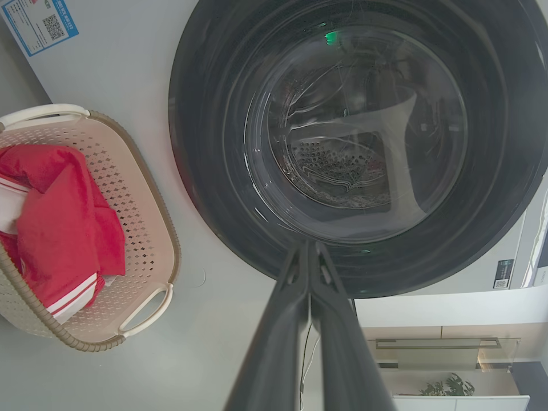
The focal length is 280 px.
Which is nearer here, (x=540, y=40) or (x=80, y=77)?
(x=540, y=40)

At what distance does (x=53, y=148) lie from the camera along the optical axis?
34.3 centimetres

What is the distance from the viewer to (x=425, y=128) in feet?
1.152

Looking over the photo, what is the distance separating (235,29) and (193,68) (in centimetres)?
6.2

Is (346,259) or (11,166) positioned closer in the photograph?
(11,166)

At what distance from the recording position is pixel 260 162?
415 millimetres

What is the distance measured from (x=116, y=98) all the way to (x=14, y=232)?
19.5 cm

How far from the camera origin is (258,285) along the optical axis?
0.535m

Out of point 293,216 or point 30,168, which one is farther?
point 293,216

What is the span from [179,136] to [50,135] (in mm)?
147

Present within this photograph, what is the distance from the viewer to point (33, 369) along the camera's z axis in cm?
41.4

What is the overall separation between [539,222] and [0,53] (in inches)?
29.99

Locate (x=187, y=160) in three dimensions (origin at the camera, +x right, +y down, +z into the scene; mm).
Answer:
(-111, -58, 378)

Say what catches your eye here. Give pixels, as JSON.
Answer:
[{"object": "door", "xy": [366, 143]}, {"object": "basket", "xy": [154, 217]}]

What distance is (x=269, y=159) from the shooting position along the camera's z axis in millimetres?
418

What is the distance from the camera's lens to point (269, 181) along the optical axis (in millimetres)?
429

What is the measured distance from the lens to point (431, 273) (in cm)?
38.0

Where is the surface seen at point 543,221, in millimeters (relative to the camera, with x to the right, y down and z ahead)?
(412, 24, 377)
